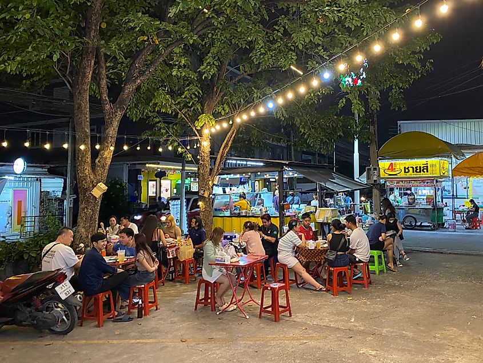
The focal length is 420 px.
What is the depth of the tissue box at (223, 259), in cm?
668.0
